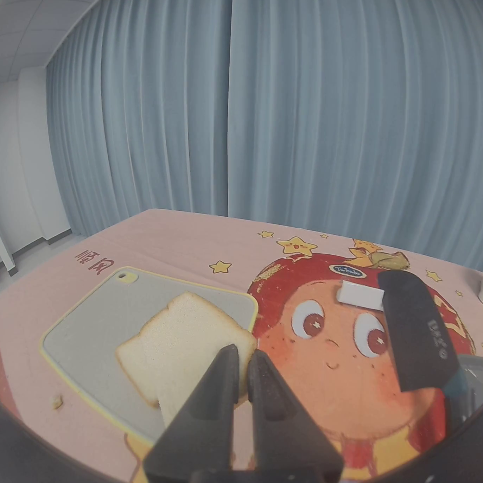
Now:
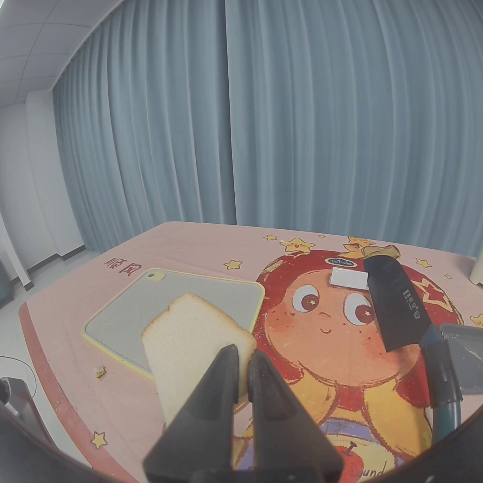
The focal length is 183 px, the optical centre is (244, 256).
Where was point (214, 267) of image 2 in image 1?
[197, 269]
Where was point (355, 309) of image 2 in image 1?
[367, 335]
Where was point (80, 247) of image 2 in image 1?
[66, 230]
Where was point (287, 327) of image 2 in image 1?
[285, 359]
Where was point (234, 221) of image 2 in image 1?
[226, 211]
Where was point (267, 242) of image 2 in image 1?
[262, 240]
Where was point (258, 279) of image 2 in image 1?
[249, 289]
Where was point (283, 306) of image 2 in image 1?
[281, 329]
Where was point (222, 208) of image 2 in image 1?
[214, 195]
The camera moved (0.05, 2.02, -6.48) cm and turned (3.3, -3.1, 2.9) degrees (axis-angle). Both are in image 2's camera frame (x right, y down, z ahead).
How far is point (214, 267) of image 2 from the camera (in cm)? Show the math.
Match in image 1: (197, 269)
Lens distortion: small
Corrected for the turn = (197, 269) rotated by (-3.3, 3.1, -2.9) degrees = (208, 282)
Parallax in y = 282 - 267 = 15 px
Pixels from centre = 282 - 256 = 26 px
Depth = (focal length * move down - pixels from centre * move ahead) / parallax = (183 * 2.02 - 26 * (-6.48)) / 15 = (369.66 - (-168.48)) / 15 = 538.14 / 15 = 35.9 cm
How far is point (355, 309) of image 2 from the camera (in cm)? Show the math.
Match in image 1: (367, 335)
Lens distortion: too large to triangulate
Depth by eye ~ 23.5 cm
